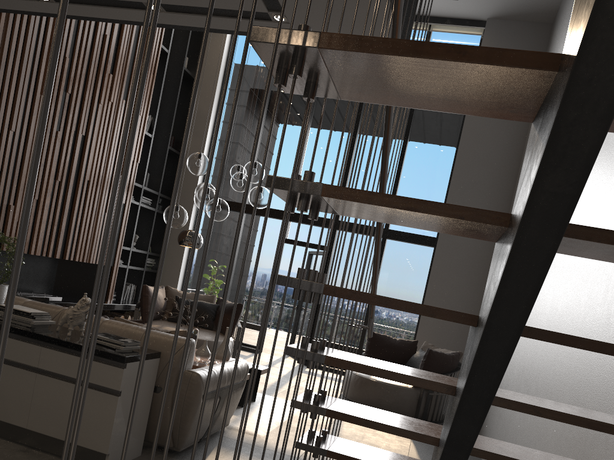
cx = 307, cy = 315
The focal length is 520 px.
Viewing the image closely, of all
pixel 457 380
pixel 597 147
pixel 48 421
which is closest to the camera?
pixel 597 147

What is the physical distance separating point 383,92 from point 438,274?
7475 millimetres

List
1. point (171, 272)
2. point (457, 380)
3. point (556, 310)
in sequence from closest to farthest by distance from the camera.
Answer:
point (457, 380) < point (556, 310) < point (171, 272)

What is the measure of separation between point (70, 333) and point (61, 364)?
0.78 ft

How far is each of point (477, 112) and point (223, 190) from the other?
8770 millimetres

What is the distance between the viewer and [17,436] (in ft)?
10.6

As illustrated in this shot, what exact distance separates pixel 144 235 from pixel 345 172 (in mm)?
3595

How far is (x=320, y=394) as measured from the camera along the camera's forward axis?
200cm

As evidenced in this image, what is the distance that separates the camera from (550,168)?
833 mm

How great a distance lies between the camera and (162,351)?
3423 mm

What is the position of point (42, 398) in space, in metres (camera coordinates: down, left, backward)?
(0.50, 1.60, -3.17)

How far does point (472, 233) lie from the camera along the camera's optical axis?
1275mm

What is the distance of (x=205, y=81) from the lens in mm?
9263

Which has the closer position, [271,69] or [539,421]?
[271,69]

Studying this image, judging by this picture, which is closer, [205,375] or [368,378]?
[205,375]

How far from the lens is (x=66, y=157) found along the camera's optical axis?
650cm

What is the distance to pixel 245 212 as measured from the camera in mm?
9285

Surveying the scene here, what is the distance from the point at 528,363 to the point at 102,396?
2.98 m

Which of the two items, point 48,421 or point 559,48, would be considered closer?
point 48,421

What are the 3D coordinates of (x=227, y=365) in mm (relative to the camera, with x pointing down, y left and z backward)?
(372, 595, -3928)

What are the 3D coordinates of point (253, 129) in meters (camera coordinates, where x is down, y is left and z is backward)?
(-3.31, 0.95, -9.34)

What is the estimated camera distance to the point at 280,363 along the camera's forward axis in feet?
27.8

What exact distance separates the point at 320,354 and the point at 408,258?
23.8ft
